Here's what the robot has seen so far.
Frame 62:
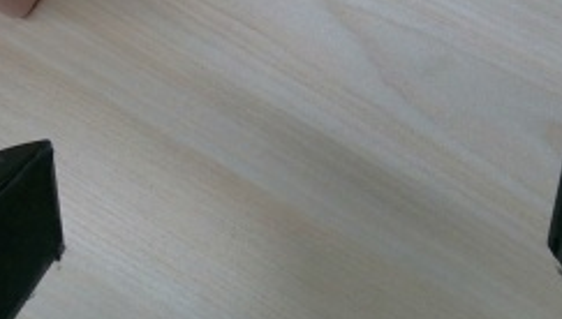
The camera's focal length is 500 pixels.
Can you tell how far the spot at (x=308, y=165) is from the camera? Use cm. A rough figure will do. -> 17 cm
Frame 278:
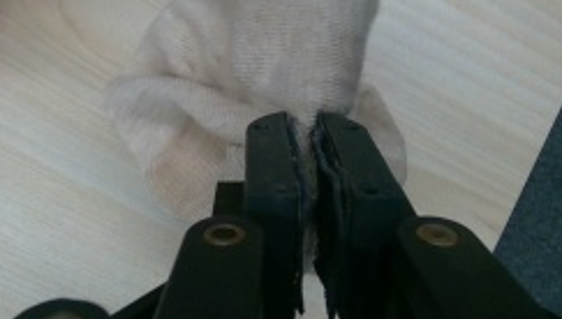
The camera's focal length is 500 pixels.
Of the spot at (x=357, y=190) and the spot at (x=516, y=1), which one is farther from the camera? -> the spot at (x=516, y=1)
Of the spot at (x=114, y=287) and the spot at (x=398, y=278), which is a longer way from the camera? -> the spot at (x=114, y=287)
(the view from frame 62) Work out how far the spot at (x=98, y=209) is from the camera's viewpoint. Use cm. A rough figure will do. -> 18 cm
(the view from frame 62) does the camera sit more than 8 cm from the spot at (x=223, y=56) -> yes
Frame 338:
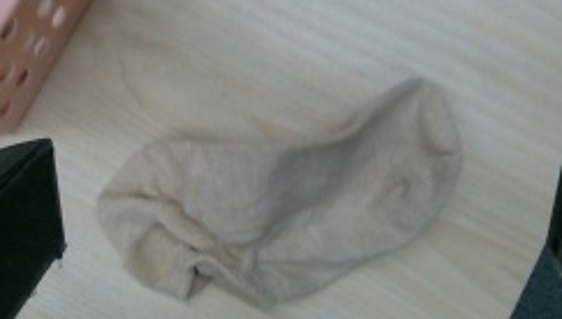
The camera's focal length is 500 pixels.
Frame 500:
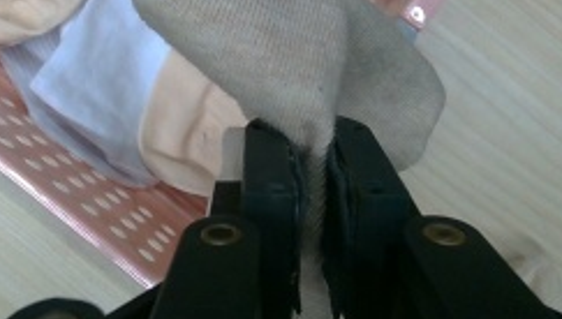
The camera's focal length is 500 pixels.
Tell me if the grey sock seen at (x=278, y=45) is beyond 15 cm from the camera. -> no
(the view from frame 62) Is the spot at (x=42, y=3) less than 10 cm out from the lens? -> no
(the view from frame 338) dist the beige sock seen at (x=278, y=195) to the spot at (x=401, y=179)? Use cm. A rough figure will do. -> 6 cm
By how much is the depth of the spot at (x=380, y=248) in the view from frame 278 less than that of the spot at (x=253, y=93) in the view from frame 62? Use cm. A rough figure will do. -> 10 cm
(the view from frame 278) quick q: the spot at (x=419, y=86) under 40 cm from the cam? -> yes
